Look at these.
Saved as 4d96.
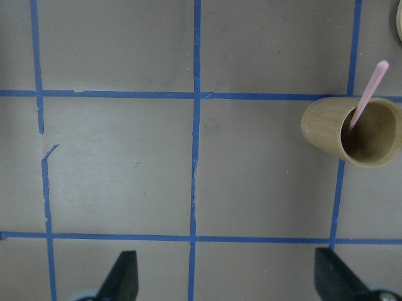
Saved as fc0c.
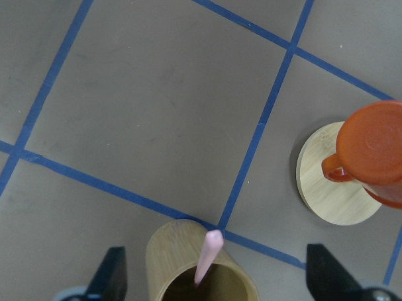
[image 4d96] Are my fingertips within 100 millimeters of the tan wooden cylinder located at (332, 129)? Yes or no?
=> no
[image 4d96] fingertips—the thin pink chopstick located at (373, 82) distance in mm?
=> 217
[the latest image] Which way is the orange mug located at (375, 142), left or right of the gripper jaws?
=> right
